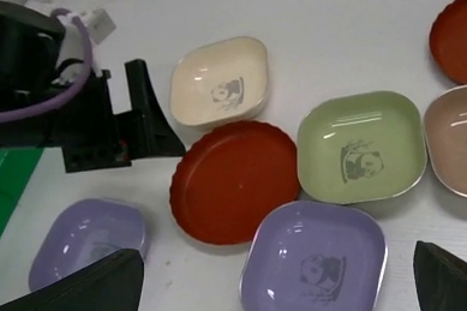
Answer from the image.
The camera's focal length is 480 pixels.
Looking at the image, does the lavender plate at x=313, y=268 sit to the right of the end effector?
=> Yes
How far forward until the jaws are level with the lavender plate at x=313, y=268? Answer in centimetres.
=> 18.8
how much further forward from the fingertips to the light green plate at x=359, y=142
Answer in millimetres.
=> 336
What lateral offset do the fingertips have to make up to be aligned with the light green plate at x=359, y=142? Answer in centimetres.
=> 8.6 to the right
